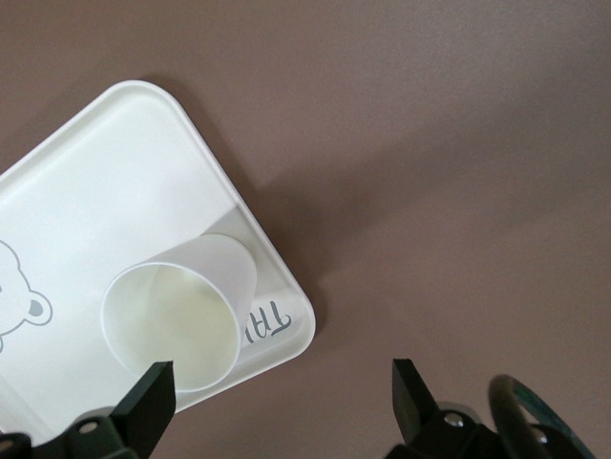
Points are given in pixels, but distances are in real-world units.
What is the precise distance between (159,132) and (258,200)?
0.079 metres

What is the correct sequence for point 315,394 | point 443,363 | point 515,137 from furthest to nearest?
point 315,394 > point 443,363 > point 515,137

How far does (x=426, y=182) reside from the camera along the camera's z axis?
241mm

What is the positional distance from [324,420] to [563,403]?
183mm

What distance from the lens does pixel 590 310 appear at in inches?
9.97

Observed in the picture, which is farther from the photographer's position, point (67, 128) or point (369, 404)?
point (369, 404)

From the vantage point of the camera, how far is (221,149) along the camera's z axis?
0.249 meters

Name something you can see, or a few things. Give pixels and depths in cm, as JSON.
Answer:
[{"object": "tray", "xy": [87, 190], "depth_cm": 26.5}]

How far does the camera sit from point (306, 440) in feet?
1.022

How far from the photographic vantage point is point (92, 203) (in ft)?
0.876

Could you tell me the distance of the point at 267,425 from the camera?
1.021 feet

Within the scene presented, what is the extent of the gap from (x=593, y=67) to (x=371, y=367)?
24.2cm

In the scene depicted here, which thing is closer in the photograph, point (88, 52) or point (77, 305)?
point (88, 52)

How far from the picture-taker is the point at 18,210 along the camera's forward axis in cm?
27.5

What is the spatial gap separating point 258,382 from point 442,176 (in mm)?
212

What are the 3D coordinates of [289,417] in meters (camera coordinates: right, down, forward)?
(-0.015, 0.155, 0.306)

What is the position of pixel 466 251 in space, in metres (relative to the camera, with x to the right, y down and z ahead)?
(0.108, 0.014, 0.251)

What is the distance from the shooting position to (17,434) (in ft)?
0.332
